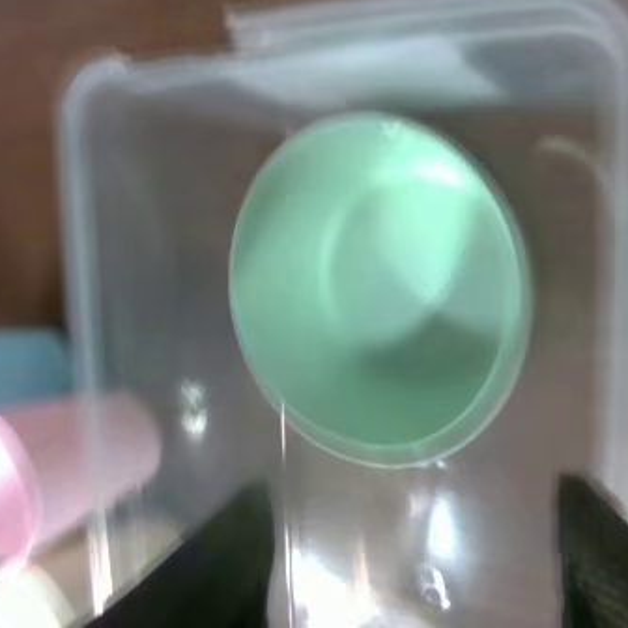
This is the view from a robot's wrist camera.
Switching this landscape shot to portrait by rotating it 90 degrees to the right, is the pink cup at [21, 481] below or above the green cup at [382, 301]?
above
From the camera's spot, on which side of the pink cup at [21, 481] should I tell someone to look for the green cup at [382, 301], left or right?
right
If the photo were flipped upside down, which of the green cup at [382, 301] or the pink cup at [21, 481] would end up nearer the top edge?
the pink cup
